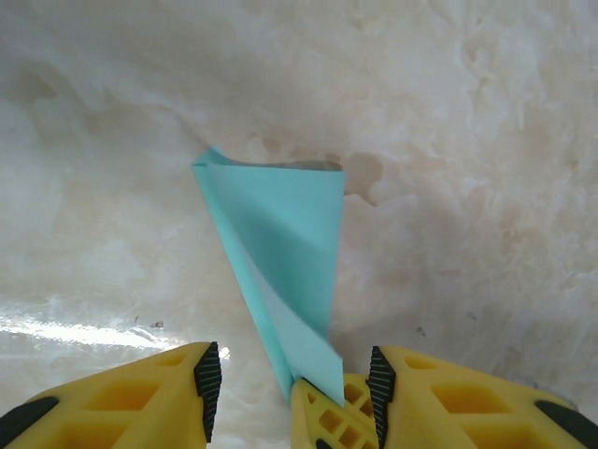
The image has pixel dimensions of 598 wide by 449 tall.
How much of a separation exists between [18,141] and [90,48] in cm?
4.4

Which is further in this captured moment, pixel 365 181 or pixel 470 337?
pixel 470 337

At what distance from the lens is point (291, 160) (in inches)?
7.34

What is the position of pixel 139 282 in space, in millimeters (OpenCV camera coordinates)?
(-70, 25, 166)

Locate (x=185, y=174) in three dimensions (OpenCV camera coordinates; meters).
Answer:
(-0.048, -0.024, 0.165)

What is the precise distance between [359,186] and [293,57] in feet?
0.251

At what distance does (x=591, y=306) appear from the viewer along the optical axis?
0.372 metres

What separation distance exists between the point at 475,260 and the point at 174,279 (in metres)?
0.214

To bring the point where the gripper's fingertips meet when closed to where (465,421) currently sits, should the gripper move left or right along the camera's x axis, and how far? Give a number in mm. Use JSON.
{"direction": "right", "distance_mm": 27}

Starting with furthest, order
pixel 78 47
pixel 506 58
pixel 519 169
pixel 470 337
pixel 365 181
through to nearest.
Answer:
pixel 470 337 > pixel 519 169 > pixel 506 58 > pixel 365 181 > pixel 78 47

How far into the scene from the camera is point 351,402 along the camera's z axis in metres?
0.201

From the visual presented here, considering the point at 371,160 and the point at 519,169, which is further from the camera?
the point at 519,169

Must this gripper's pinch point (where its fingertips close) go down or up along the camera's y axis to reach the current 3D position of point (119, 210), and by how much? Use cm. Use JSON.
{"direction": "up", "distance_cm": 4.2}

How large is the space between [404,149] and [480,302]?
14.9 cm

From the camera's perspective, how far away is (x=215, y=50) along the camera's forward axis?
15.9 cm

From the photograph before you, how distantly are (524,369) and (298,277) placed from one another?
27.4 cm

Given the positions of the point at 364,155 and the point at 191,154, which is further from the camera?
the point at 364,155

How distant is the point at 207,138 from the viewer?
166mm

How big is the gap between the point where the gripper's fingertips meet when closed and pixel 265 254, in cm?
10.1

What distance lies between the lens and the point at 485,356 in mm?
305

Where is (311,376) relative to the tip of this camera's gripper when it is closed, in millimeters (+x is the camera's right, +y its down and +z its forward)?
(9, 47, 106)

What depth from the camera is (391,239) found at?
0.750 ft

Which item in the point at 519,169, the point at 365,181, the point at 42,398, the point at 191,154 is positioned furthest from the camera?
the point at 519,169

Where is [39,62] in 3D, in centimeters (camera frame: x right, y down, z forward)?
(-9.3, -6.0, 13.3)

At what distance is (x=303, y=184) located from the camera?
7.54 inches

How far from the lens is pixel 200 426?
7.9 centimetres
